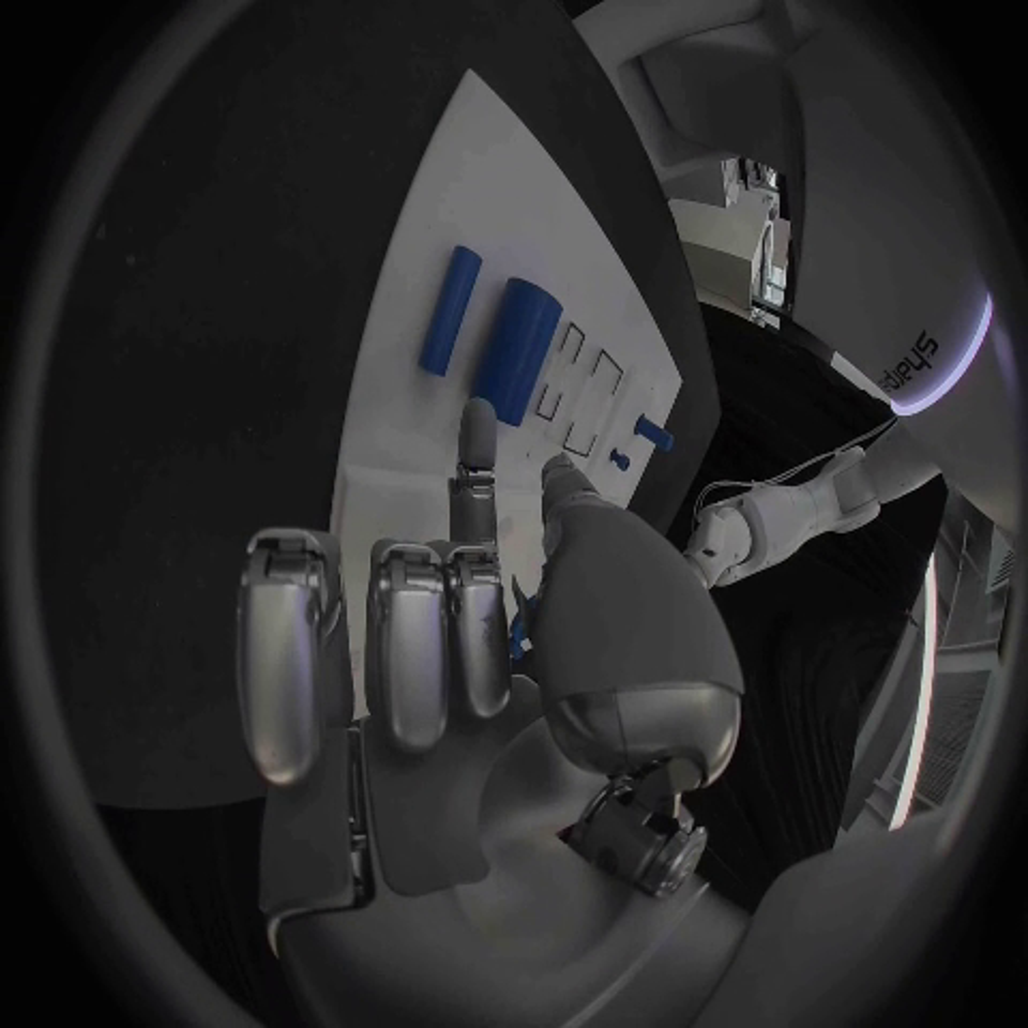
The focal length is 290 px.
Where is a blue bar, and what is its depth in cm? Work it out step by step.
Position in the image: (461, 273)
Endpoints: (431, 370), (468, 252)
Size in the image = √((468 − 431)² + (370 − 252)²) = 124 px
Real size ≈ 4.9 cm
Distance from the camera = focal length × real size ÷ size in the image = 290 × 4.9 ÷ 124 = 11.5 cm
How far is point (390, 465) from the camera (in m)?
0.153
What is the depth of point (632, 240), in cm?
18.2
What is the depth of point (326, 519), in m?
0.143
